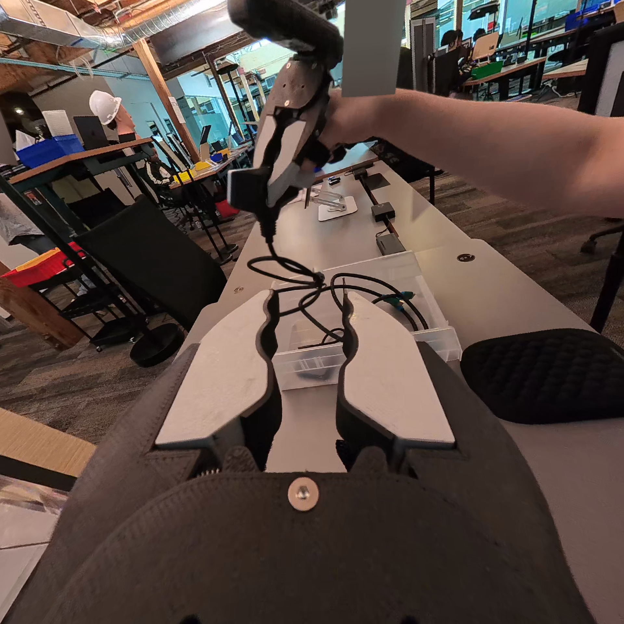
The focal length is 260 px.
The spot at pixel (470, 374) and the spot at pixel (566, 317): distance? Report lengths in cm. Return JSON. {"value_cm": 19.0}
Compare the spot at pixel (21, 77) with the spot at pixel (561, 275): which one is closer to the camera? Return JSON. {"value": "spot at pixel (561, 275)"}
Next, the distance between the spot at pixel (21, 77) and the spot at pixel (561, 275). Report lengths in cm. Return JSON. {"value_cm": 806.0}
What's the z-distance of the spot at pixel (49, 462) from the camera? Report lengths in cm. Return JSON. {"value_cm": 23.3}
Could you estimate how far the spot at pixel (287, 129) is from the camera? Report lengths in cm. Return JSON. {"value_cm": 29.4}
